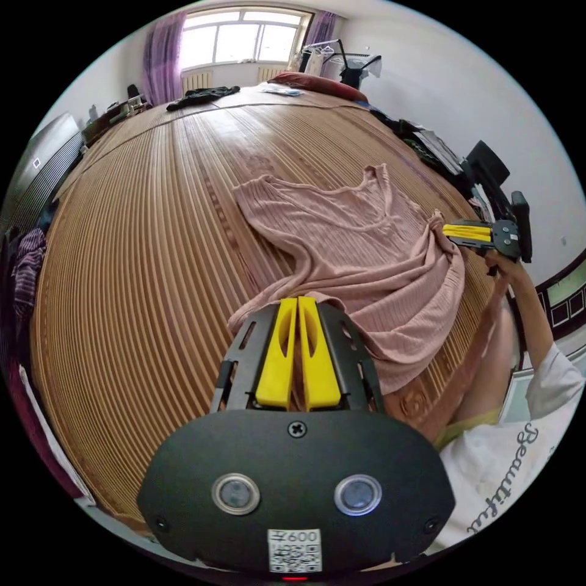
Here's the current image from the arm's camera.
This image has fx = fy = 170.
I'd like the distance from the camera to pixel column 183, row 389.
Approx. 6.8 inches.
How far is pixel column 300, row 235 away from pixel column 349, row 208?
Approx. 5.0 inches.
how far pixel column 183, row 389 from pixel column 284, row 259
Approx. 8.8 inches.
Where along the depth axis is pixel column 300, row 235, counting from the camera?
Approx. 9.6 inches.
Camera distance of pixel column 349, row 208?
Approx. 11.3 inches.
